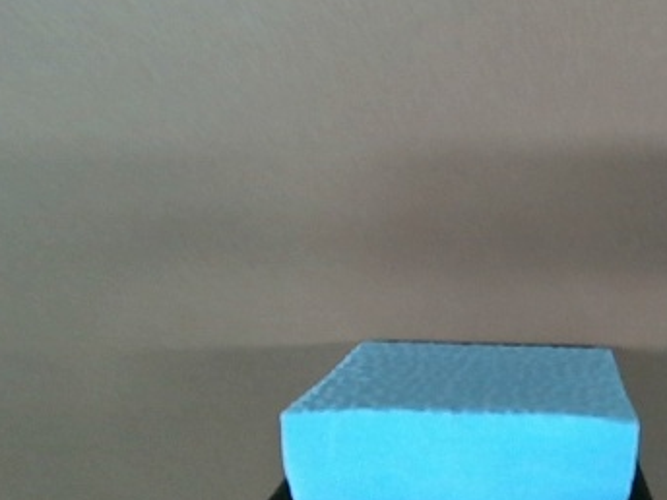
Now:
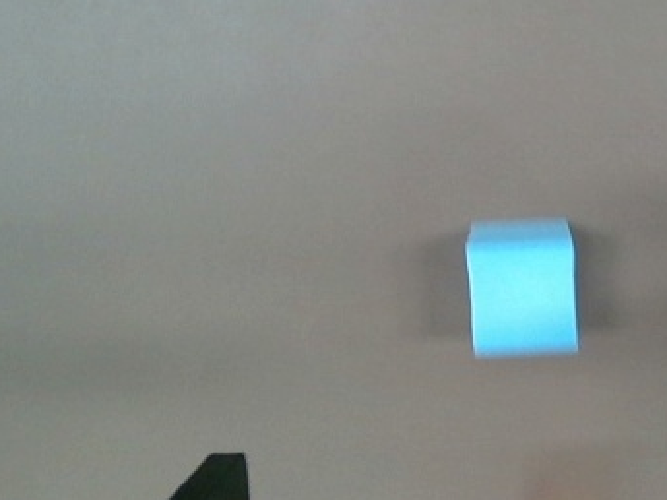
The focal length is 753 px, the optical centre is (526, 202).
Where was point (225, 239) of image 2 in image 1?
out of view
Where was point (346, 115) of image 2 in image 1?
[21, 29]
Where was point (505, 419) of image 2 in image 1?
out of view
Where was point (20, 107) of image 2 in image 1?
out of view
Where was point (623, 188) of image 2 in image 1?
out of view
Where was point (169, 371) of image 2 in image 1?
out of view
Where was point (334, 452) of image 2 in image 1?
out of view
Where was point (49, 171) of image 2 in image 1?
out of view
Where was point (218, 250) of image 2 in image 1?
out of view
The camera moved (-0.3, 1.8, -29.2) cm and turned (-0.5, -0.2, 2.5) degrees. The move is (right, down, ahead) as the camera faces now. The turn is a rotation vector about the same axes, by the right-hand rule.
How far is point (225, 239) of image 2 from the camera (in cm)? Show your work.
In image 1: out of view, so can't triangulate
Estimated depth: about 47.0 cm
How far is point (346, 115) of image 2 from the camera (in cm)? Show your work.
In image 1: (21, 29)
Lens distortion: too large to triangulate
Estimated depth: about 45.6 cm
